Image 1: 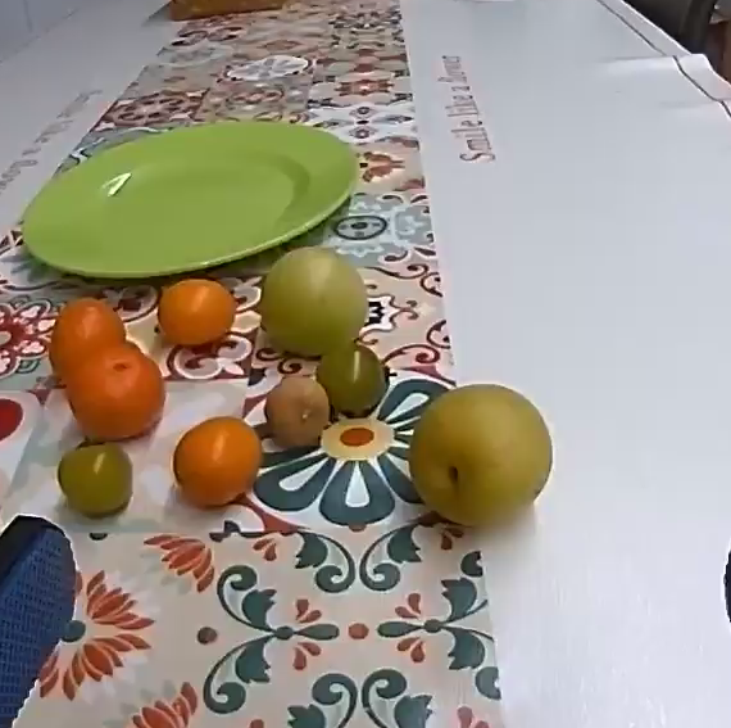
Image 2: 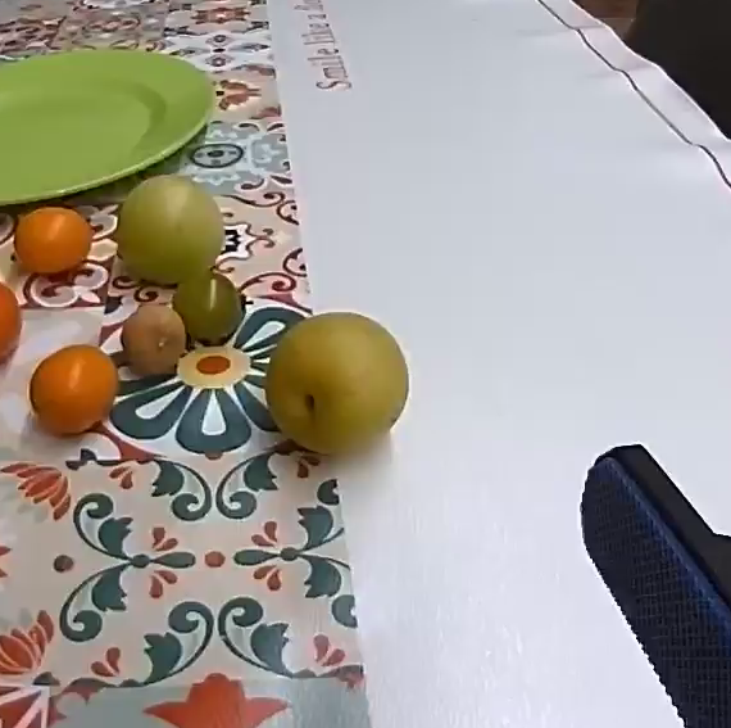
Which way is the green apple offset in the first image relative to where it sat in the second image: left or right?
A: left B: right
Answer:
B
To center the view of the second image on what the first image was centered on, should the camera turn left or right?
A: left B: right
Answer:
A
